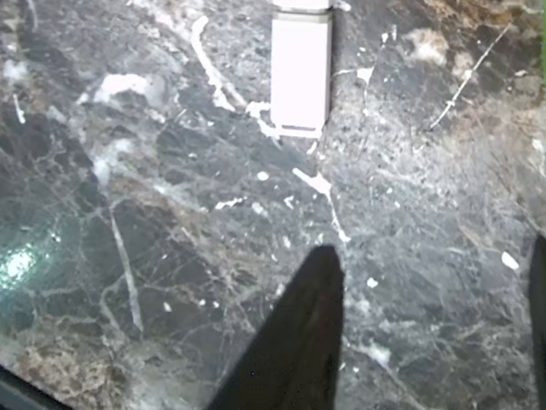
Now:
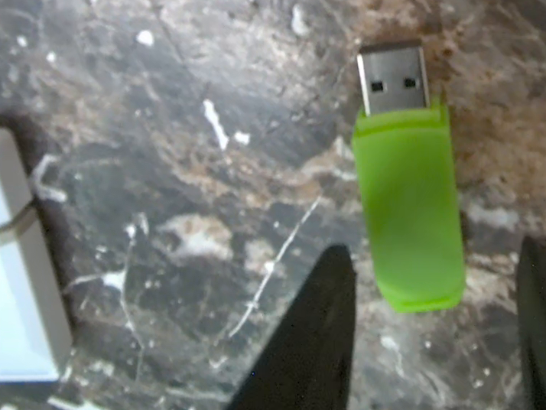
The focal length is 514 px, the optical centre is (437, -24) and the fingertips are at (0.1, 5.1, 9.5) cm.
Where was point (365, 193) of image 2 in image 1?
out of view
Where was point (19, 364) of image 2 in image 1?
[301, 119]
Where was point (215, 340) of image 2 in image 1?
[420, 129]
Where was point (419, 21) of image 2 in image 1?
out of view
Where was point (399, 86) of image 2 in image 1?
out of view
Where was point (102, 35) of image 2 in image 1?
out of view
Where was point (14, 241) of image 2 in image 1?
[326, 23]
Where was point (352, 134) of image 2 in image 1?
out of view
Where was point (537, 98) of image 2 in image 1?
out of view
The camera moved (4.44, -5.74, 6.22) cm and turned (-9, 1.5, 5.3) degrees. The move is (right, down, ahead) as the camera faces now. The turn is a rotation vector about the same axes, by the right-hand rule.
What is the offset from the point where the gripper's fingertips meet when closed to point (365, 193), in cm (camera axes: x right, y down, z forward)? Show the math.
Same point in image 1: out of view, so can't triangulate
Depth by eye ≈ 9.8 cm
Right of the camera ≈ -1.4 cm
Down from the camera ≈ 3.9 cm
Offset = (right, down, depth) − fingertips = (-1.4, 3.9, 9.8) − (0.1, 5.1, 9.5) = (-1.5, -1.2, 0.3) cm
Between the fingers? maybe
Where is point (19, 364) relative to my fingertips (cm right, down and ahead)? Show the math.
Same point in image 1: (301, 119)
Lens distortion: small
Corrected for the turn = (301, 119) rotated by (9, -1.5, -5.3) degrees = (301, 48)
Disparity in y = 48 − 364 = -316 px
Pixels from centre = 48 − (-24) = 72 px
Depth = (focal length × move down − pixels from centre × move ahead) / disparity = (514 × (-5.74) − 72 × 6.22) / (-316) = (-2950.36 − 447.84) / (-316) = -3398.2 / (-316) = 10.8 cm
Right of the camera ≈ -8.8 cm
Down from the camera ≈ 7.6 cm
Offset = (right, down, depth) − fingertips = (-8.8, 7.6, 10.8) − (0.1, 5.1, 9.5) = (-8.9, 2.5, 1.3) cm
Between the fingers? no
